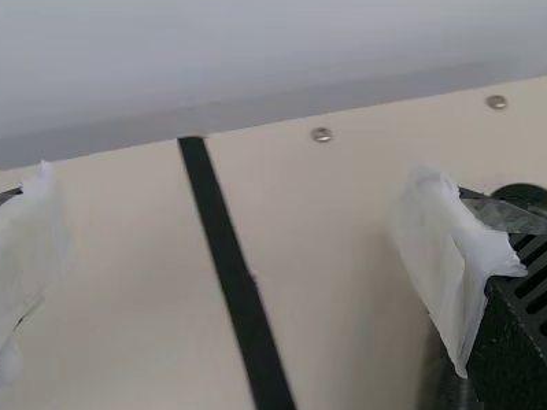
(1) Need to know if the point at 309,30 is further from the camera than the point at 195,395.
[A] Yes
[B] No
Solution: A
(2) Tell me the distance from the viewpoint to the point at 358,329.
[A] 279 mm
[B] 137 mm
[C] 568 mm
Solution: A
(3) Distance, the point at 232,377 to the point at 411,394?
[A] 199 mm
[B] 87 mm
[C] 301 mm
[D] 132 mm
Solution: B
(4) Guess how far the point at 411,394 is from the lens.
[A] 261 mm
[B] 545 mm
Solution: A
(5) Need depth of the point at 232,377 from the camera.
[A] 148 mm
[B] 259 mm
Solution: B
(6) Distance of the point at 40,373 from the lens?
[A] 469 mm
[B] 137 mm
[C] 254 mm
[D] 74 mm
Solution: C
